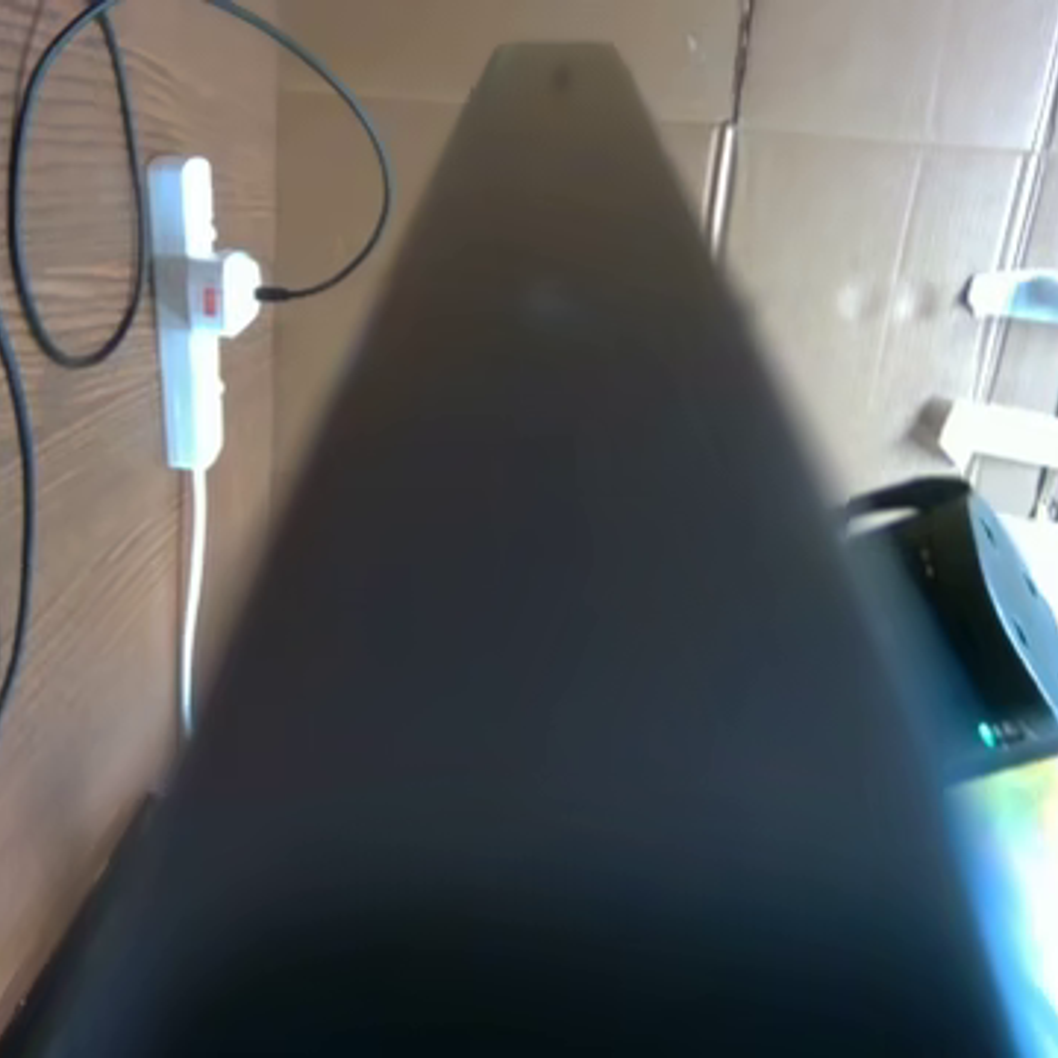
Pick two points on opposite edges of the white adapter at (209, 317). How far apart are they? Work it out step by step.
True size ≈ 19.7 cm
Edges: (195, 157), (221, 446)
Apparent size = √((221 - 195)² + (446 - 157)²) = 290 px
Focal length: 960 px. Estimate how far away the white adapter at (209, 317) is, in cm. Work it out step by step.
Distance = focal length × true size / apparent size = 960 × 19.7 / 290 = 65.2 cm
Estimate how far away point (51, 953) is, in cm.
52.1
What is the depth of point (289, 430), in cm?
102.4
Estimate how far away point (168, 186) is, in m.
0.589
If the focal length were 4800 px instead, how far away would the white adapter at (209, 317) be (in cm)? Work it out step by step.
Distance = focal length × true size / apparent size = 4800 × 19.7 / 290 = 326.1 cm
